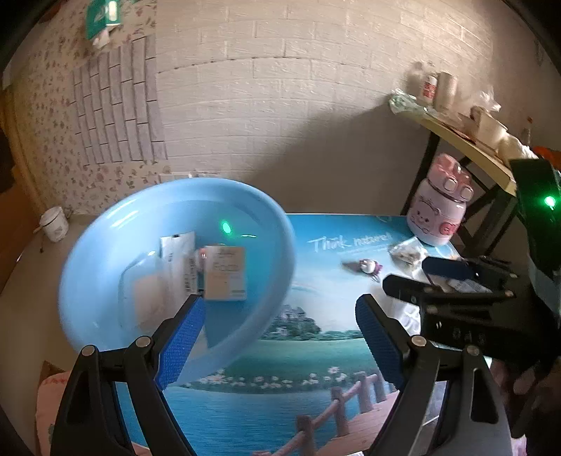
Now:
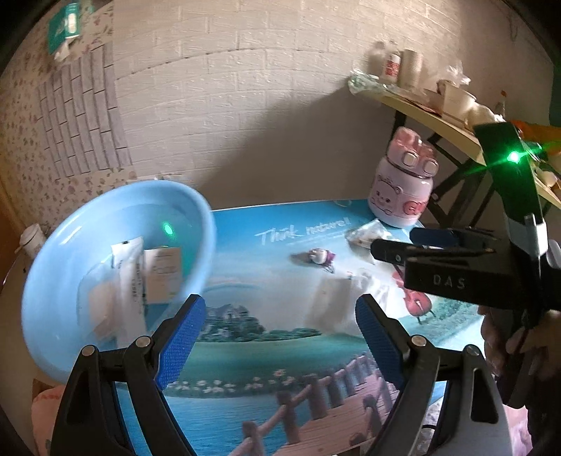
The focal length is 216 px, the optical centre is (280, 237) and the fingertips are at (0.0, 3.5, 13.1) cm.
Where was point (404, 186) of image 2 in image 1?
[442, 208]
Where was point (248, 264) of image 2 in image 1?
[303, 268]
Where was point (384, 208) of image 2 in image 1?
[422, 226]
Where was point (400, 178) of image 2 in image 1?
[440, 200]
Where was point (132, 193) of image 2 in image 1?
[189, 188]
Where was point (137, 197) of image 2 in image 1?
[194, 193]
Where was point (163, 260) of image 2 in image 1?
[226, 258]
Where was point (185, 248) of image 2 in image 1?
[248, 248]
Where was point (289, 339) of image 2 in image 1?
[342, 340]
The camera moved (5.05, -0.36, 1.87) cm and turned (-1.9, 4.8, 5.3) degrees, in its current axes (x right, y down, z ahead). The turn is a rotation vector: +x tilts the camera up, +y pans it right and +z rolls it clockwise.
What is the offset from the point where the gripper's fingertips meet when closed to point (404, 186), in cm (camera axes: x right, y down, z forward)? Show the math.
Match in image 1: (442, 208)
Lens distortion: too large to triangulate
Depth by eye: about 27.9 cm
Right of the camera: about 18.7 cm
Down from the camera: about -7.7 cm
Offset = (right, down, depth) - fingertips = (18.7, -7.7, 27.9) - (0.0, 3.5, 13.1) = (18.7, -11.2, 14.8) cm
If I closed now, would that point be between the fingertips? no
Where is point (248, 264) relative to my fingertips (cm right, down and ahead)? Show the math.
Match in image 1: (303, 268)
Lens distortion: small
Without the rotation = (303, 268) rotated by (1.9, -4.8, -5.3) degrees = (287, 259)
Parallax in x = 287 - 248 = 39 px
Pixels from centre = 287 - 280 = 7 px
Depth = (focal length * move right - pixels from centre * move ahead) / parallax = (216 * 5.05 - 7 * 1.87) / 39 = (1090.8 - 13.09) / 39 = 1077.71 / 39 = 27.6 cm
Right of the camera = (x - centre x) * depth / focal length = (248 - 280) * 27.6 / 216 = -4.1 cm
Down from the camera = (y - centre y) * depth / focal length = (264 - 237) * 27.6 / 216 = 3.5 cm
Offset = (right, down, depth) - fingertips = (-4.1, 3.5, 27.6) - (0.0, 3.5, 13.1) = (-4.1, 0.0, 14.5) cm
If I closed now, would that point be between the fingertips? no
